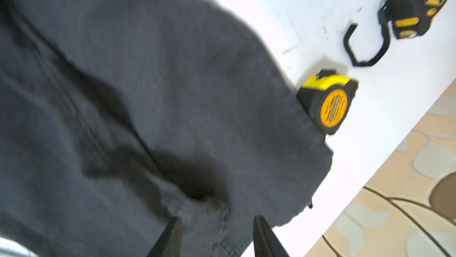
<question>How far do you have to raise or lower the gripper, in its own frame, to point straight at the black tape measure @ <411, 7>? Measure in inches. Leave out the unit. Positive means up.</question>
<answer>+4.6</answer>
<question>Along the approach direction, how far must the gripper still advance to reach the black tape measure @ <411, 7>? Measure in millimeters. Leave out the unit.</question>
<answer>174</answer>
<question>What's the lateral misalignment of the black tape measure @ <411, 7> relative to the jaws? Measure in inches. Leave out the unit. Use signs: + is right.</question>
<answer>+9.1</answer>
